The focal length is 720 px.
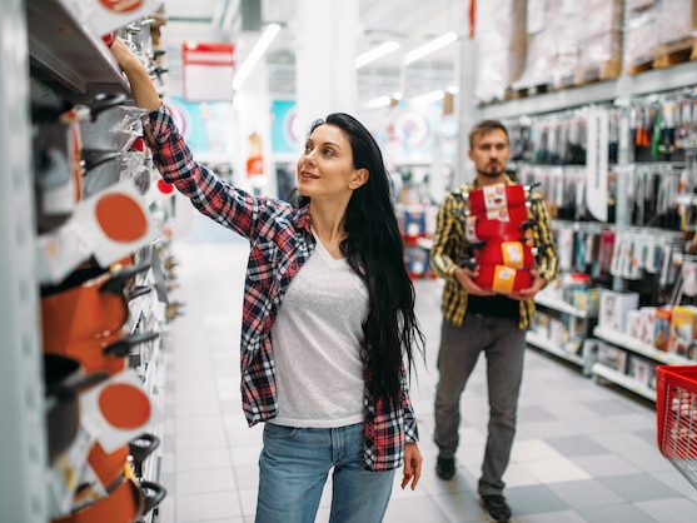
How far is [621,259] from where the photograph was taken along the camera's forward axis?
559 cm

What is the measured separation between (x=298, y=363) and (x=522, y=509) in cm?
212

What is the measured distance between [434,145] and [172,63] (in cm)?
1300

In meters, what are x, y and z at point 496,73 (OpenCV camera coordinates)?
(1.48, -1.89, 7.21)

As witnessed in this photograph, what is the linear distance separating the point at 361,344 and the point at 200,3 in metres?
14.2

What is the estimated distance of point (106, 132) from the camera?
1309 mm

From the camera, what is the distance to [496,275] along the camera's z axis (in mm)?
3391

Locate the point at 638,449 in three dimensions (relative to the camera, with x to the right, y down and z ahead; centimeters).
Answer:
(177, 115, 437)

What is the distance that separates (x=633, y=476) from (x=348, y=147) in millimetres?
2924

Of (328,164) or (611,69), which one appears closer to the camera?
(328,164)

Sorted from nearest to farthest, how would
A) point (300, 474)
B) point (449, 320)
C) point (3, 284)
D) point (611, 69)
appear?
point (3, 284) → point (300, 474) → point (449, 320) → point (611, 69)

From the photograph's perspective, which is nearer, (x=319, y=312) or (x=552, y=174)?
(x=319, y=312)

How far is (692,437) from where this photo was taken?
2136mm

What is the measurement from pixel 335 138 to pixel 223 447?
290cm

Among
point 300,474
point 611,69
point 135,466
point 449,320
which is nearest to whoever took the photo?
point 135,466

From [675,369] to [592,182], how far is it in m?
3.50

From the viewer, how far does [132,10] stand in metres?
1.15

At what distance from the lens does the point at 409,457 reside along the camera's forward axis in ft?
6.91

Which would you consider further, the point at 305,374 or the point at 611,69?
the point at 611,69

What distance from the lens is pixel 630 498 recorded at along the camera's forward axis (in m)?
3.71

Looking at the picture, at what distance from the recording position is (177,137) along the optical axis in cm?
175

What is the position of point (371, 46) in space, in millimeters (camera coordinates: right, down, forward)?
(560, -5326, 17899)

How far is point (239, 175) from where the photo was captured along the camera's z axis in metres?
17.6
